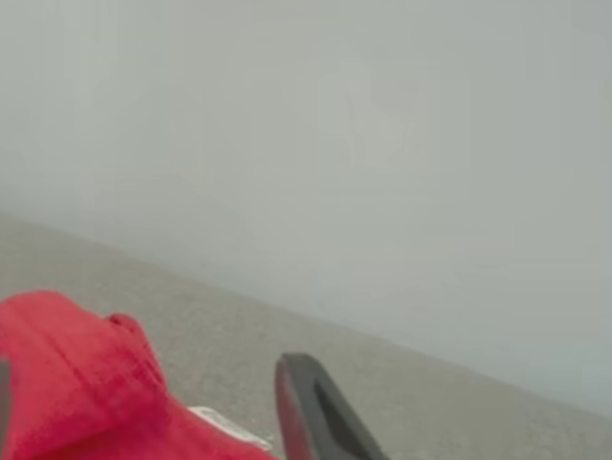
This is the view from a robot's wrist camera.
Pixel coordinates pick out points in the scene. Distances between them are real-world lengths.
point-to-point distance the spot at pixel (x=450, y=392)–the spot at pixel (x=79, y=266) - 7.1 inches
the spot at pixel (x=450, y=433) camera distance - 11.2 inches
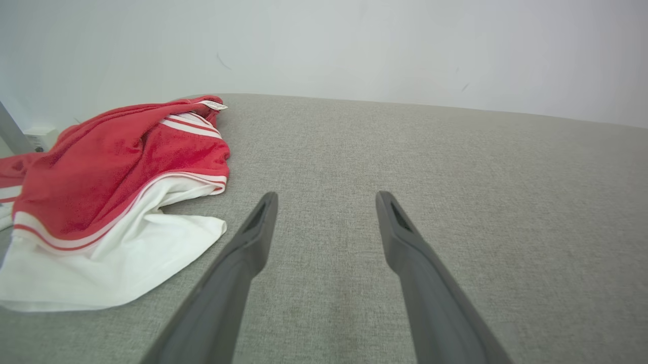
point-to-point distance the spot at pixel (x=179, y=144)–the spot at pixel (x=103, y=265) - 4.4 inches
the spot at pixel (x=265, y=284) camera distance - 6.3 inches
